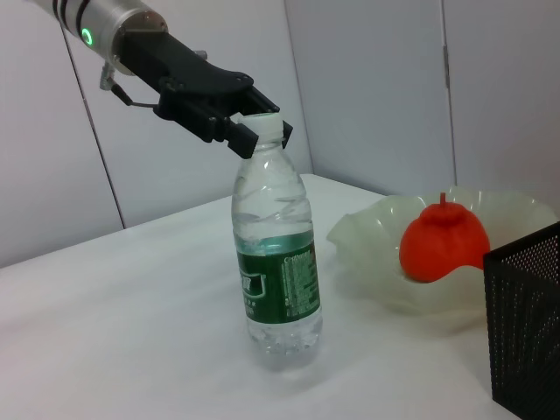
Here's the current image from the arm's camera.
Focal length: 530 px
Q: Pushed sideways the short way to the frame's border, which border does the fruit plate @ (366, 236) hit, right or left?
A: Right
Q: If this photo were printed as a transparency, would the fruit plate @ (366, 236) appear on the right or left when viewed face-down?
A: Left
